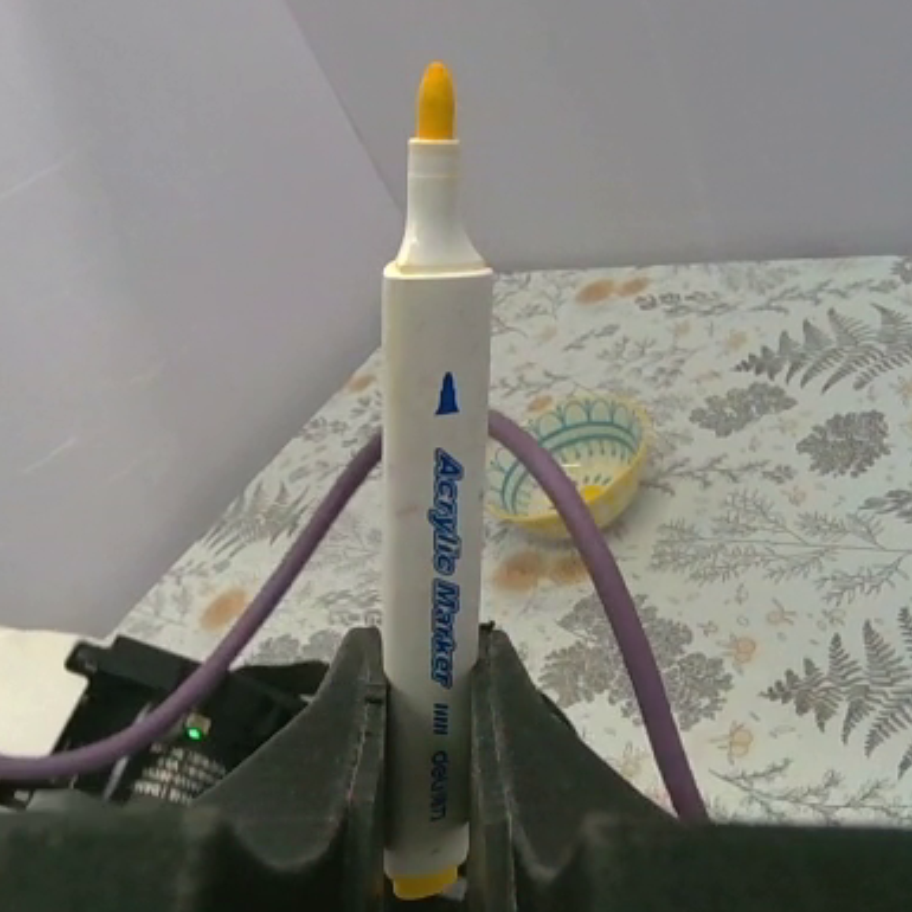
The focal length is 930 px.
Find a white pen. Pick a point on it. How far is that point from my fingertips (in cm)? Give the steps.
Where the fingertips would meet: at (435, 654), depth: about 14.9 cm
White pen: at (434, 304), depth: about 10.2 cm
Forward = object depth - fingertip depth = 10.2 - 14.9 = -4.7 cm
Right of the fingertips: about 0.0 cm
Down from the fingertips: about -4.4 cm
Total distance = sqrt(forward^2 + right^2 + down^2) = sqrt((-4.7)^2 + 0.0^2 + (-4.4)^2) = 6.4 cm
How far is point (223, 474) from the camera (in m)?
0.947
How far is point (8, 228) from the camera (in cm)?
76.8
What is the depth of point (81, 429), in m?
0.840
